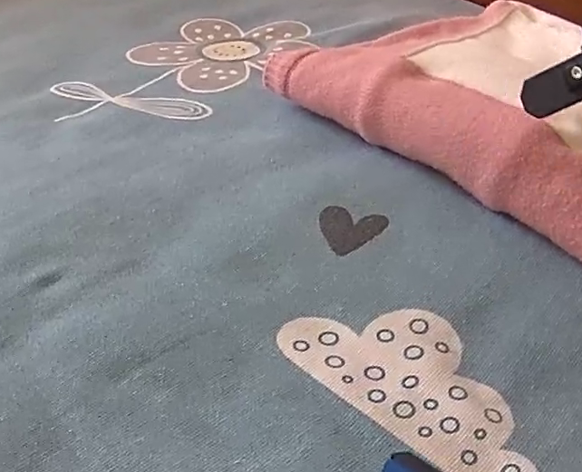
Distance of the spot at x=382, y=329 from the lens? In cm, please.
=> 30.7 cm
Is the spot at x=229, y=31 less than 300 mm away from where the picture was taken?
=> no
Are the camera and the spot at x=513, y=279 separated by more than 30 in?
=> no
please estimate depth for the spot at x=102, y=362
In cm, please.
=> 27.6 cm
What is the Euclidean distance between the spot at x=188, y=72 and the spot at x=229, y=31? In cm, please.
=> 9.6 cm
